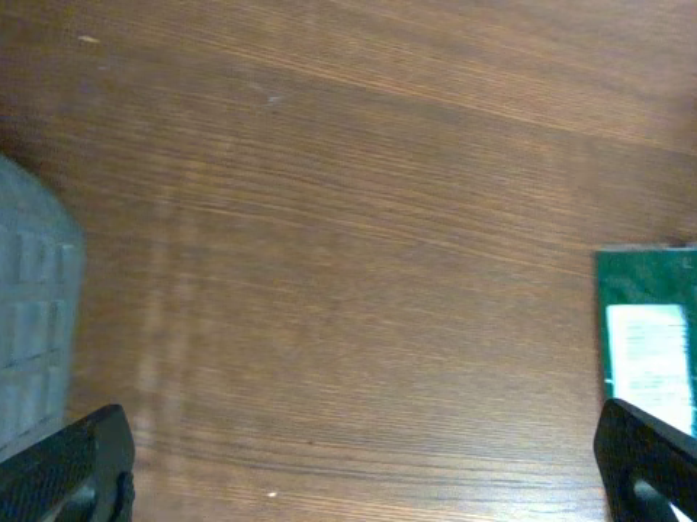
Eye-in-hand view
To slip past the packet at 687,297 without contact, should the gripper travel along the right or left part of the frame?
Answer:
left
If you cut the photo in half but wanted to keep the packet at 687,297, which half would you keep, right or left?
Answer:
right
